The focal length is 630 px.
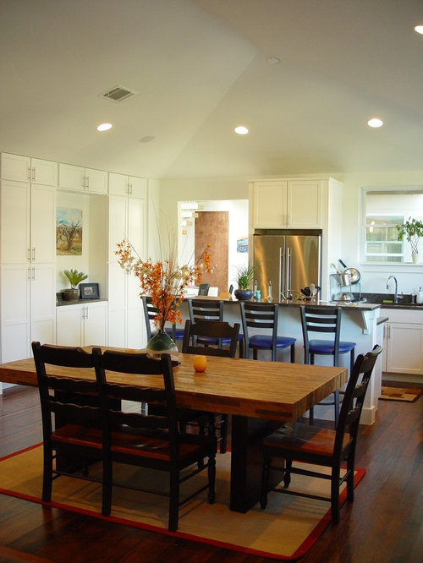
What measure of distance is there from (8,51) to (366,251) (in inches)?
200

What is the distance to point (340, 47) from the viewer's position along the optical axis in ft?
16.4

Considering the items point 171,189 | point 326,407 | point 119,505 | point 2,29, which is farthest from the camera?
point 171,189

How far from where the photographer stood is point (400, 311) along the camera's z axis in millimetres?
7215

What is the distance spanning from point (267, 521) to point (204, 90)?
4.73 metres

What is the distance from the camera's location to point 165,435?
141 inches

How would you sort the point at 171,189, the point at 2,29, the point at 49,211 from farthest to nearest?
the point at 171,189 > the point at 49,211 > the point at 2,29

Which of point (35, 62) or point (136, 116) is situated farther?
point (136, 116)

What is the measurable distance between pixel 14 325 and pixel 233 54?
3.55 metres

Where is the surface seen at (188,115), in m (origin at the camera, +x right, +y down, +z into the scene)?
(-0.27, -1.93, 7.30)

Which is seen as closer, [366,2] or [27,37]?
[366,2]

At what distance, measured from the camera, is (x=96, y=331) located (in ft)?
25.9

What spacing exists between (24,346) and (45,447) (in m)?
3.26

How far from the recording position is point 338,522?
11.3 ft

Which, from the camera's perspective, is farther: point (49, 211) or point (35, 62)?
point (49, 211)

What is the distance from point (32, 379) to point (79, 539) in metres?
0.99

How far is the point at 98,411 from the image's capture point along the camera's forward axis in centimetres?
342

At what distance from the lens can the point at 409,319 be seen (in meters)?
7.17

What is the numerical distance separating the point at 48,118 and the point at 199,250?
17.7 ft

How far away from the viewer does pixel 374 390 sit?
18.2 feet

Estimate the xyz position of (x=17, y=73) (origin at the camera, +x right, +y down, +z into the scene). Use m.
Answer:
(-1.61, -1.72, 5.20)

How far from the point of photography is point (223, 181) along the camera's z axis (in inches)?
346

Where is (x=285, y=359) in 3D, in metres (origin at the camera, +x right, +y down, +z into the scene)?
(0.71, 0.75, 6.04)
